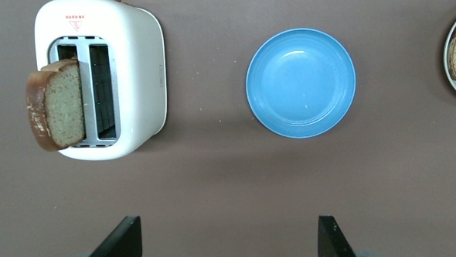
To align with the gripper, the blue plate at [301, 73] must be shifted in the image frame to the left.
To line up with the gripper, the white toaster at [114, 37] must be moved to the right in this image.
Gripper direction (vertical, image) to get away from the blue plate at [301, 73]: down.
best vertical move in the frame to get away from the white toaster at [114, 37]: down
